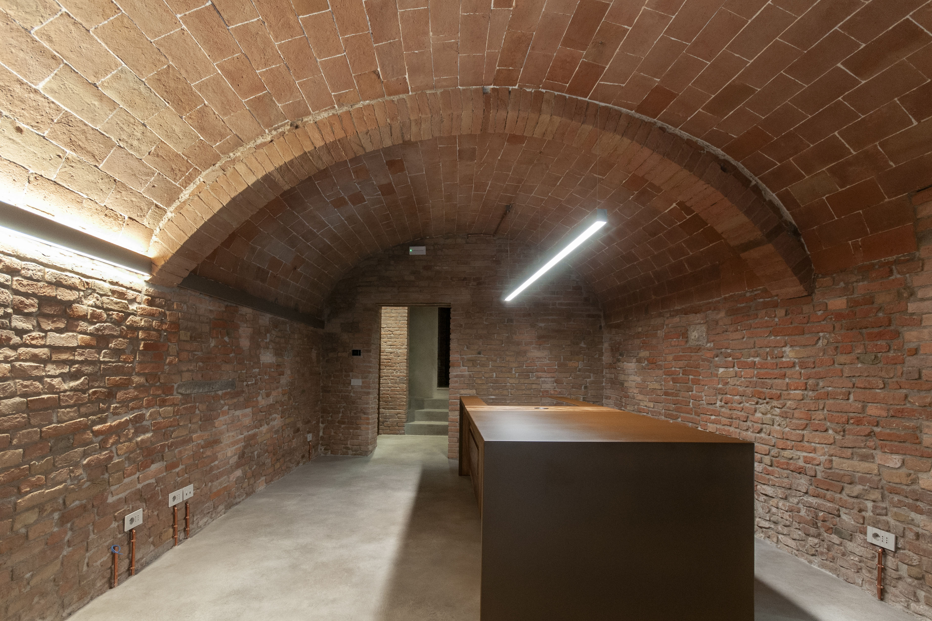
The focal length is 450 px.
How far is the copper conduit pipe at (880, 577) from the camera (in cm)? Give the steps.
Edge pixels: (881, 547), (879, 599)
Physical size ≈ 28.8 cm
Apparent size = sqrt((881 - 879)^2 + (599 - 547)^2) = 52 px
Distance from the camera = focal length * physical size / apparent size = 450 * 28.8 / 52 = 249.2 cm
